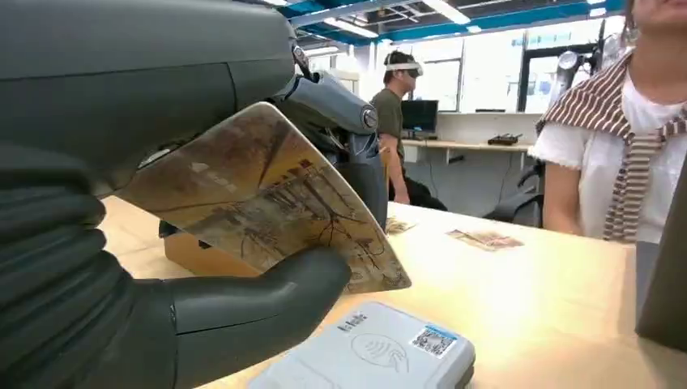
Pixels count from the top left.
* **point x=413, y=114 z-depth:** 2.58 meters
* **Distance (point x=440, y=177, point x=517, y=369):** 2.38 meters
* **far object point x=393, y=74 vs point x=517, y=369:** point x=393, y=74
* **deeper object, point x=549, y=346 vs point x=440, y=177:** point x=440, y=177
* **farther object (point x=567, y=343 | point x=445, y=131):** point x=445, y=131
